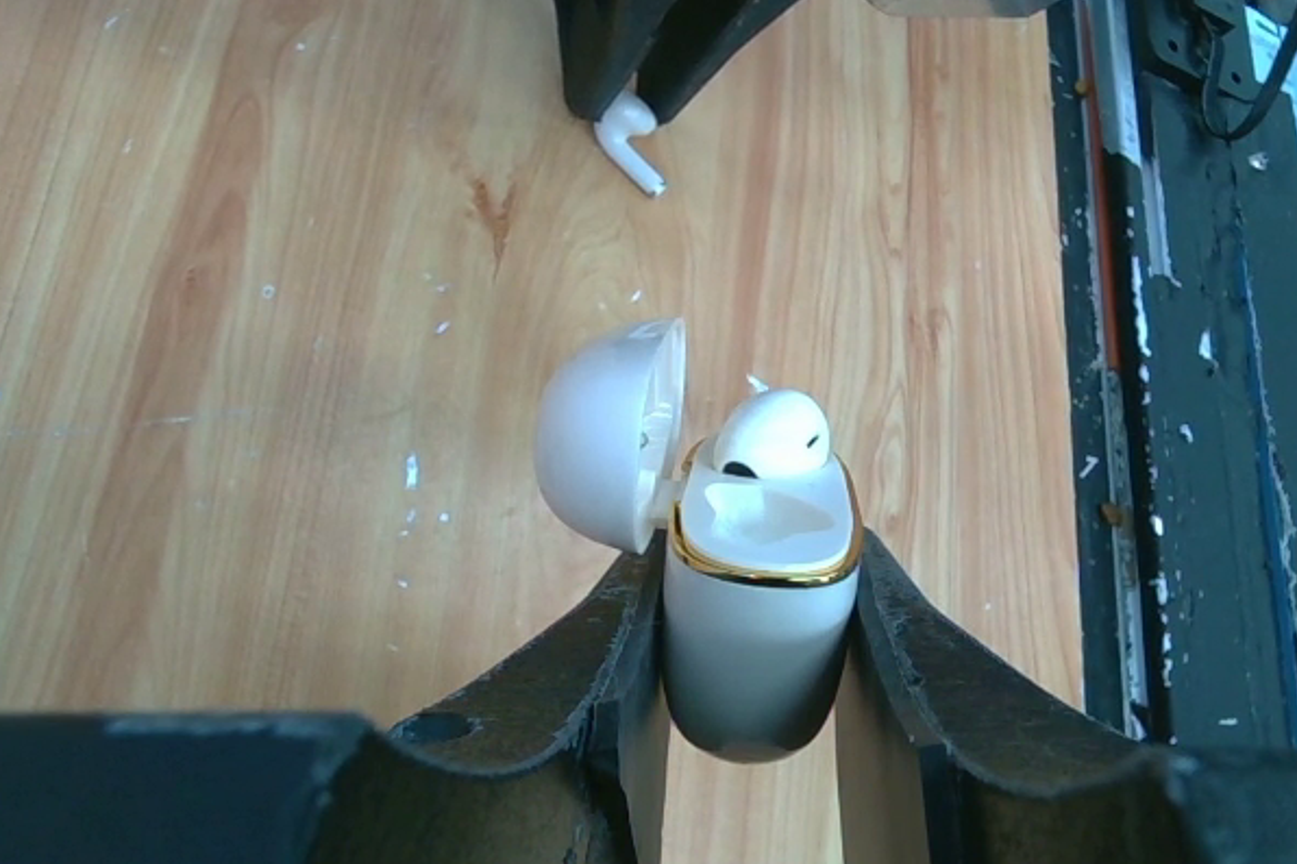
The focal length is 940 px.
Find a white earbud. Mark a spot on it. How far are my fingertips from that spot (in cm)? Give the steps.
Where the fingertips would meet: at (758, 545), depth: about 14.9 cm
White earbud: at (773, 442), depth: about 12.4 cm
Forward = object depth - fingertip depth = 12.4 - 14.9 = -2.5 cm
Right of the fingertips: about 0.2 cm
Down from the fingertips: about -1.6 cm
Total distance = sqrt(forward^2 + right^2 + down^2) = sqrt((-2.5)^2 + 0.2^2 + (-1.6)^2) = 3.0 cm
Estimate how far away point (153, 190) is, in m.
0.216
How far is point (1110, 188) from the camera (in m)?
0.388
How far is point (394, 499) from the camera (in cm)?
22.2
